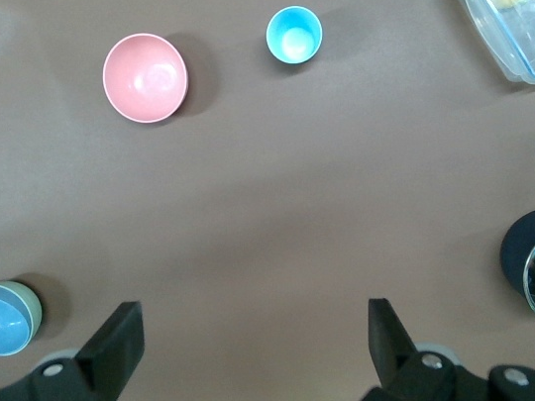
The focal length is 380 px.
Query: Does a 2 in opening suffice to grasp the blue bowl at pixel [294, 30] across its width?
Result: no
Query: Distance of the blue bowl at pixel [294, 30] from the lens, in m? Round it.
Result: about 0.60 m
